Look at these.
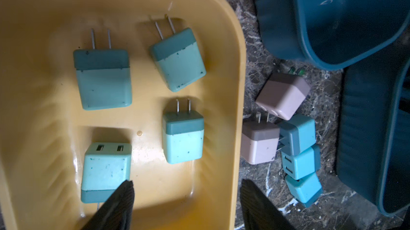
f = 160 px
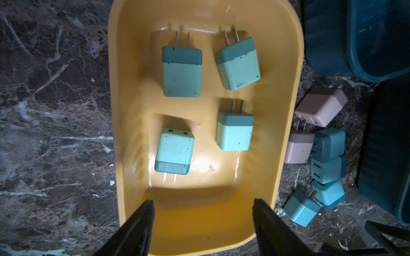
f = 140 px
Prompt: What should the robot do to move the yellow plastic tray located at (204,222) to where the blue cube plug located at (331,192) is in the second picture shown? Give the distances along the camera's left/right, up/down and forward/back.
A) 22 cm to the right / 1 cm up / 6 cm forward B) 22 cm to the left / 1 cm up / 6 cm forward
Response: A

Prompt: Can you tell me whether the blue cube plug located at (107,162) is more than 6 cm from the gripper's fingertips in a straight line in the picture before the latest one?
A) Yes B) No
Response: A

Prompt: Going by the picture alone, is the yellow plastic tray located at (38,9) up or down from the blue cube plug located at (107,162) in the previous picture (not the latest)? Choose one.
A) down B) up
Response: B

